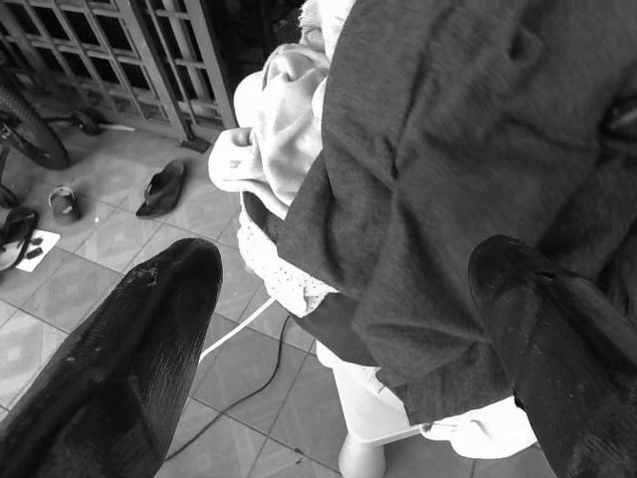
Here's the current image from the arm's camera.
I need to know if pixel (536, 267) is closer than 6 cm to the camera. Nope
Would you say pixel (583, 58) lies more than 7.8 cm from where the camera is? Yep
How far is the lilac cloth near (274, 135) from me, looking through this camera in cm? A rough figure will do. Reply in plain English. Depth: 27 cm.
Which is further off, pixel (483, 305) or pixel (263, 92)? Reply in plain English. Pixel (263, 92), I'd say.
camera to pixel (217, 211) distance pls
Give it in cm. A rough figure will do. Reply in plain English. Roughly 110 cm from the viewpoint.
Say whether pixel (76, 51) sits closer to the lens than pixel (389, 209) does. Nope
